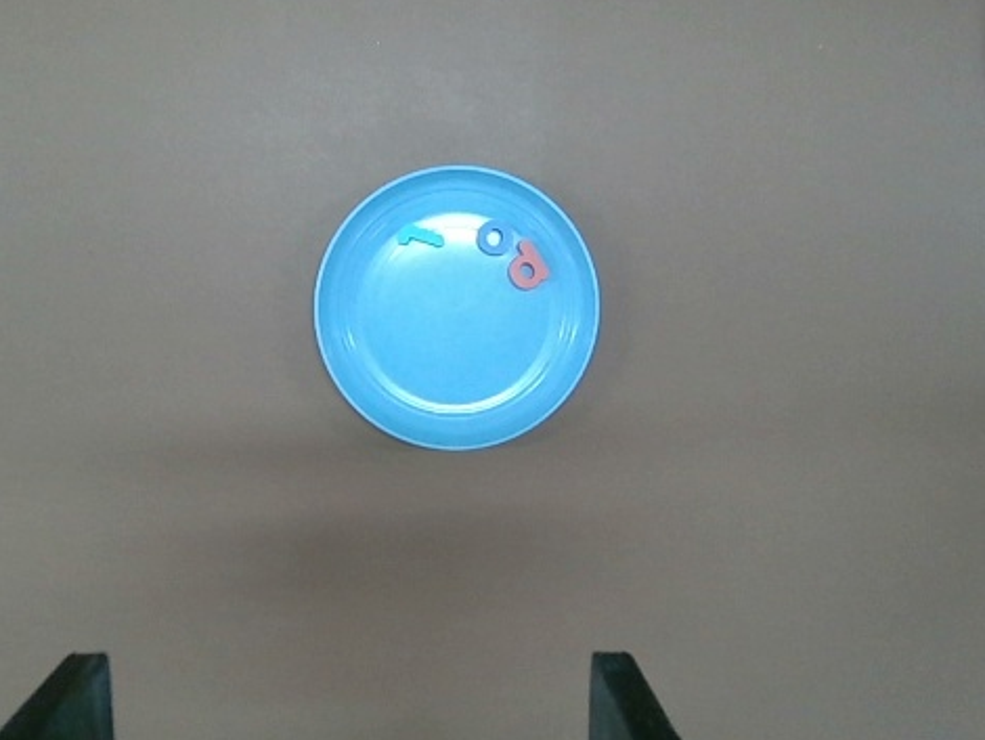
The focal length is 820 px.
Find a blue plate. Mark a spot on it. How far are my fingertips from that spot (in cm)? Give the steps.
Where the fingertips would meet: at (353, 670), depth ~ 16.4 cm
Blue plate: at (441, 357), depth ~ 58.3 cm
Forward = object depth - fingertip depth = 58.3 - 16.4 = 41.9 cm
Right of the fingertips ~ 3.6 cm
Down from the fingertips ~ -6.7 cm
Distance = sqrt(forward**2 + right**2 + down**2) = sqrt(41.9**2 + 3.6**2 + (-6.7)**2) = 42.6 cm
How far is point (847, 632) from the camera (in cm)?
62.1
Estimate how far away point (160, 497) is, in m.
0.60
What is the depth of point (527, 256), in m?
0.57
